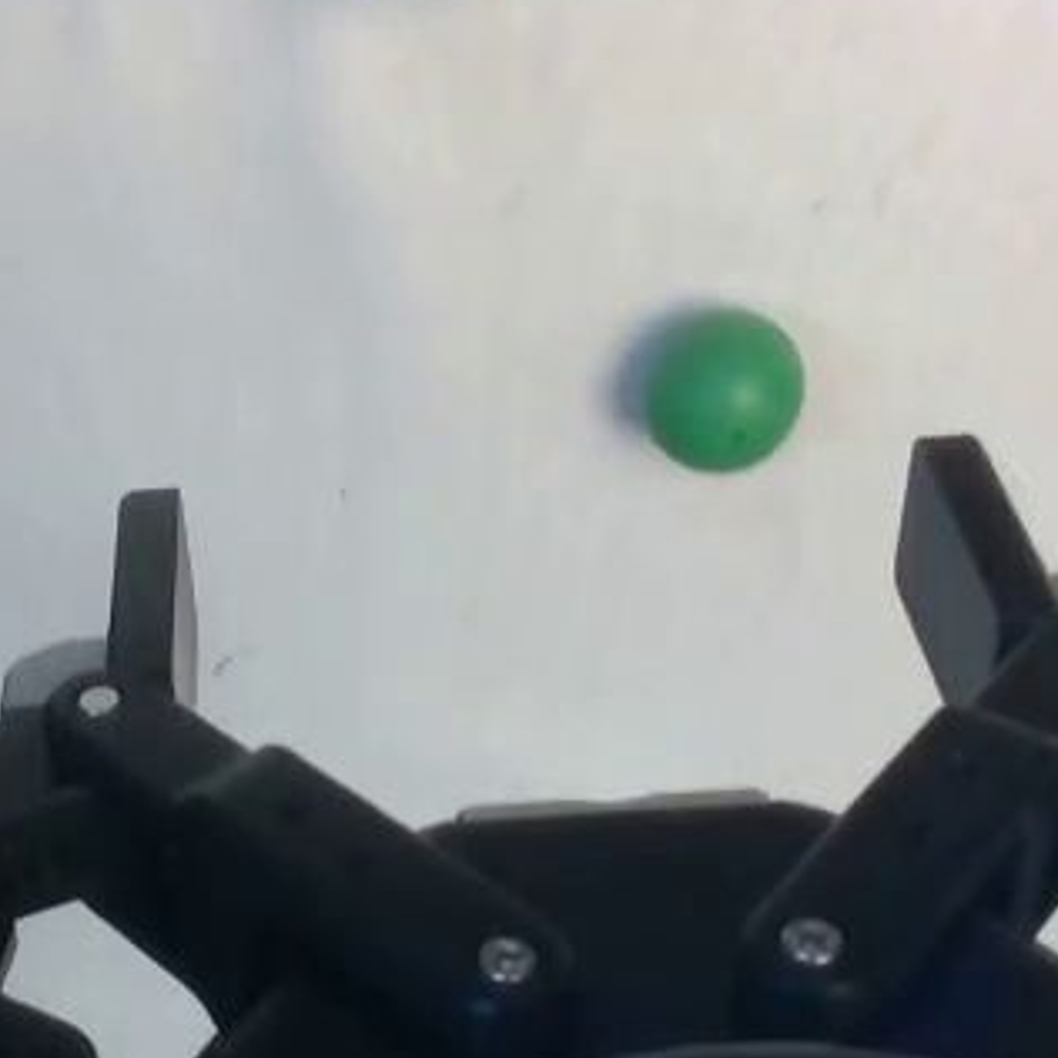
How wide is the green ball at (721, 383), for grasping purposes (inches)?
1.6 in
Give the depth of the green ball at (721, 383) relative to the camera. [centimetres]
54.3 cm
